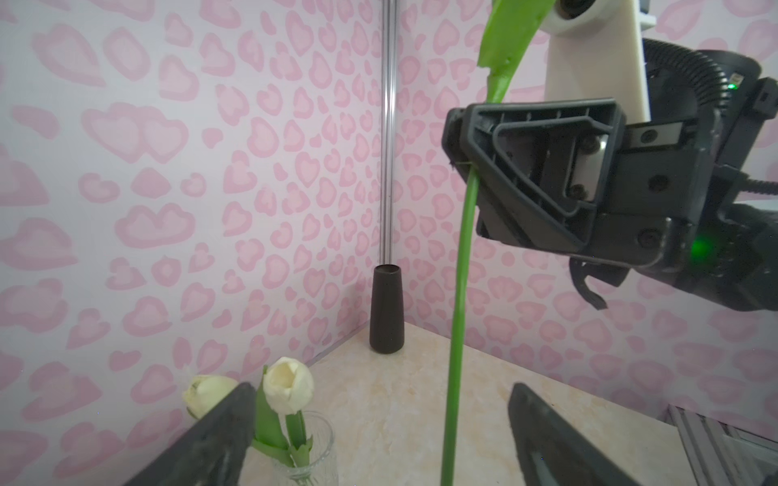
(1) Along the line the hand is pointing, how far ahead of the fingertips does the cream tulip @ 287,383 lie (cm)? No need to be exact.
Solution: 7
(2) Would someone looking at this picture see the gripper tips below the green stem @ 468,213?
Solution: yes
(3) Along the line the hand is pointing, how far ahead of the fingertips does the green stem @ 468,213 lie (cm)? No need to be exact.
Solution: 4
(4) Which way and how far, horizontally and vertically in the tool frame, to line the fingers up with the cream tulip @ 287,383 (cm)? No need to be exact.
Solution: 6 left and 8 down
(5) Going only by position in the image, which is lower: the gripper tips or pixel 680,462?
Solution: pixel 680,462
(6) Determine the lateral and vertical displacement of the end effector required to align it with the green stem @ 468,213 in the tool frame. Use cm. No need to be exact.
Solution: 4 right and 5 up
